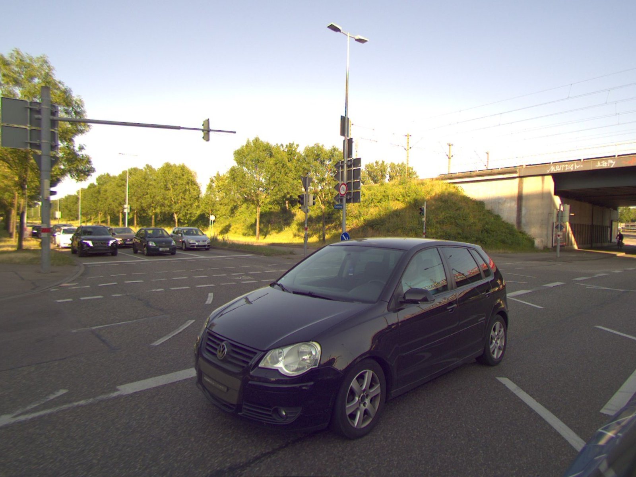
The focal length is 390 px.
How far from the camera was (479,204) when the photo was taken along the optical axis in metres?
37.5

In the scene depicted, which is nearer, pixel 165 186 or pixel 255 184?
pixel 255 184

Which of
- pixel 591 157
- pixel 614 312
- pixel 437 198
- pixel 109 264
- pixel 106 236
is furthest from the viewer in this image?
pixel 437 198

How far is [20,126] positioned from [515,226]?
1343 inches

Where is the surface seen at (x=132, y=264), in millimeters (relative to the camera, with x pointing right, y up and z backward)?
(-7630, -1043, -15825)

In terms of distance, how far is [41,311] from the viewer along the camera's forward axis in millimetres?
7179

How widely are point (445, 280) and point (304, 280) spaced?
1483 mm

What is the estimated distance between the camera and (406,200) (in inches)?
1540

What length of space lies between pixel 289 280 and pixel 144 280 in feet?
28.2

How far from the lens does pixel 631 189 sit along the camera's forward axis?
36.1m

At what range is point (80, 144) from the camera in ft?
72.2

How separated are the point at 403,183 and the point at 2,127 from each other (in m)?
33.4

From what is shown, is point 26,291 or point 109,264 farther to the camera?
point 109,264

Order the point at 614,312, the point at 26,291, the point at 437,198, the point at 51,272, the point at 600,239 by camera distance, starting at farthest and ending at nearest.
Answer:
the point at 600,239 > the point at 437,198 > the point at 51,272 > the point at 26,291 > the point at 614,312

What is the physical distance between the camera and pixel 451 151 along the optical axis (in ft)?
211

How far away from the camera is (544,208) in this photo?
34078 millimetres

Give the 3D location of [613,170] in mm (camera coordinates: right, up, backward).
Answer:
(22777, 5046, -31953)

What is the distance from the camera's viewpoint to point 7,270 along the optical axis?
13094 mm

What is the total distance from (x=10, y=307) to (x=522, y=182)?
3721 cm

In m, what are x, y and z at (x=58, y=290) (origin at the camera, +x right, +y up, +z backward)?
(-6.56, -1.27, -9.60)

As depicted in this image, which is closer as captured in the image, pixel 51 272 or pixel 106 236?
pixel 51 272

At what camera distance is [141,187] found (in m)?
63.5

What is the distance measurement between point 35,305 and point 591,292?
42.5 feet
